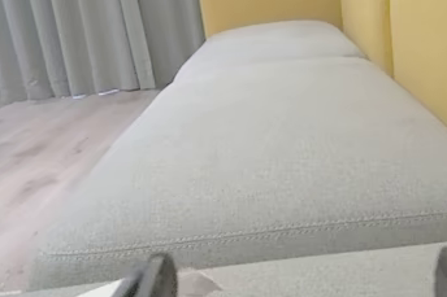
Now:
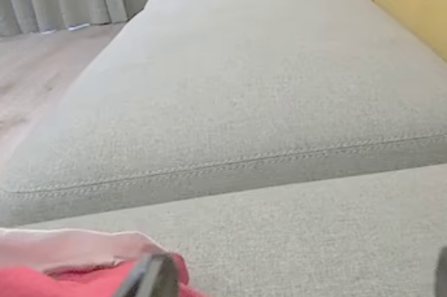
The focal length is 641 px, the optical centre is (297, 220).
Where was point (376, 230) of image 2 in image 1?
out of view
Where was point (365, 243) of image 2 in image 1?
out of view
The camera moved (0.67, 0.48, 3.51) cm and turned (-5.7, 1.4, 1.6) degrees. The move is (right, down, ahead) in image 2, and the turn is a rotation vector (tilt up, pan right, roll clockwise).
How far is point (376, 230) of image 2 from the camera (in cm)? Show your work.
In image 1: out of view, so can't triangulate
Depth ≈ 38.1 cm
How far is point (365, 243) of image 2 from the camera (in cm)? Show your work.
In image 1: out of view, so can't triangulate
Depth ≈ 36.5 cm
